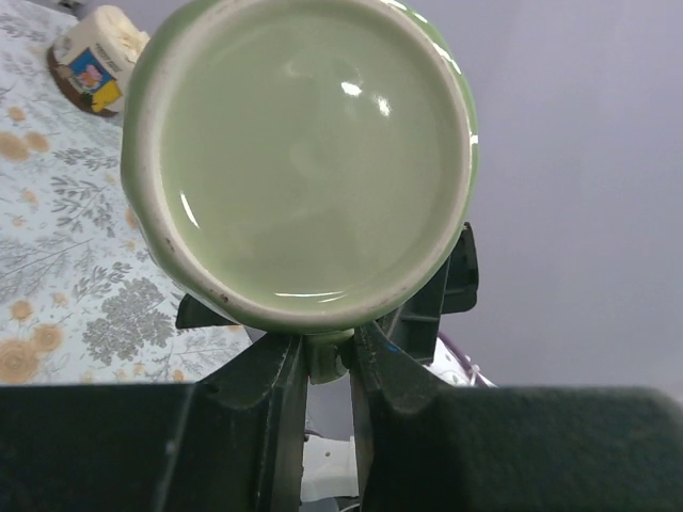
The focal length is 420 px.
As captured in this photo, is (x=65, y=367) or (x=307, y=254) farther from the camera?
(x=65, y=367)

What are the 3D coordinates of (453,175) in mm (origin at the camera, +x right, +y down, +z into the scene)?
(25, -17, 86)

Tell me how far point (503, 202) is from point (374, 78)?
24.97 inches

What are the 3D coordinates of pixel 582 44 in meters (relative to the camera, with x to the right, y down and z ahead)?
(0.345, -0.299, 0.573)

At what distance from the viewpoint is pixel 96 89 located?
605 mm

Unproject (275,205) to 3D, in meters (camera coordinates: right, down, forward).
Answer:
(-0.012, -0.011, 0.084)

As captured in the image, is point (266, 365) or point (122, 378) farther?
point (122, 378)

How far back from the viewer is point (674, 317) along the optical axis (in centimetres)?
63.5

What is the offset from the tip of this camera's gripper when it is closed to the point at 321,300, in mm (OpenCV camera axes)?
(-1, -9, -56)

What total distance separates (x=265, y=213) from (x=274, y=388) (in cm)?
3.4

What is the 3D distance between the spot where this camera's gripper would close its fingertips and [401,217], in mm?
68

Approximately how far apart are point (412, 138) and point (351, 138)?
1.2cm

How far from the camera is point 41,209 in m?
0.507

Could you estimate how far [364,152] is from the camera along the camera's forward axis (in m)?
0.083

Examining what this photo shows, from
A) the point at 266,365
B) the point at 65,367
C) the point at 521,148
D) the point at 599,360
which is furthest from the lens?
the point at 599,360

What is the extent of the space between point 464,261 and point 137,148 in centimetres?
26.7

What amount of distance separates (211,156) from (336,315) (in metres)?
0.042

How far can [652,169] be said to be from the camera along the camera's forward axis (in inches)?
23.27

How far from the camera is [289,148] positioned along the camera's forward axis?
0.081m

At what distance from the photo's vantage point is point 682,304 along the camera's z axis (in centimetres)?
62.7

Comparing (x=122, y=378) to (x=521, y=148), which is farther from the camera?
(x=521, y=148)

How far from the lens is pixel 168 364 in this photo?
588 mm

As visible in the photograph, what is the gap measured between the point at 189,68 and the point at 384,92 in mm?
36

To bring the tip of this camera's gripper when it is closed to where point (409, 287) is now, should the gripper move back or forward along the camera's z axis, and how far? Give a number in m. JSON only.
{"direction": "back", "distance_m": 0.056}

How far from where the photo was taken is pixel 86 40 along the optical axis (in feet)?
1.887

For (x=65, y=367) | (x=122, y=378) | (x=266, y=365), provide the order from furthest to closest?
(x=122, y=378) → (x=65, y=367) → (x=266, y=365)

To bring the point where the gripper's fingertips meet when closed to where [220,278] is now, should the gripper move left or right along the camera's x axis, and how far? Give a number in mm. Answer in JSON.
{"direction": "left", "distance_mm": 23}
